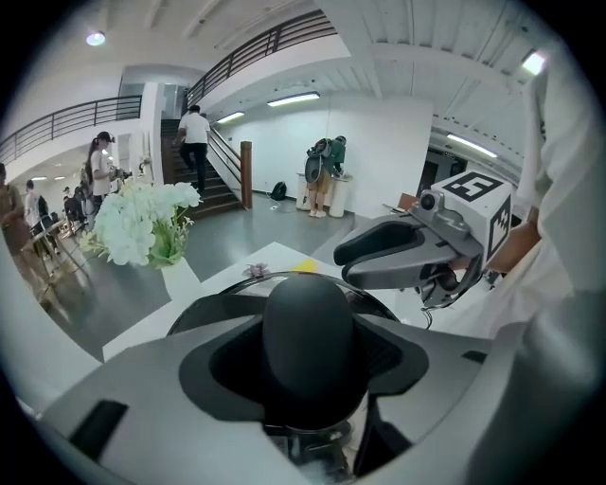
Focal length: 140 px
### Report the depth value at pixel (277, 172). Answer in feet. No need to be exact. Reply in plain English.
About 11 feet.

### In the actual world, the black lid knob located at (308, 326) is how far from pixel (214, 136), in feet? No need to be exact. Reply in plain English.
The distance is about 14 feet.

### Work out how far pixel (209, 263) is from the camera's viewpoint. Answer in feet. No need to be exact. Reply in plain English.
4 feet.

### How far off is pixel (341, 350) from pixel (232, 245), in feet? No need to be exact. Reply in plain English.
Straight line: 6 feet.

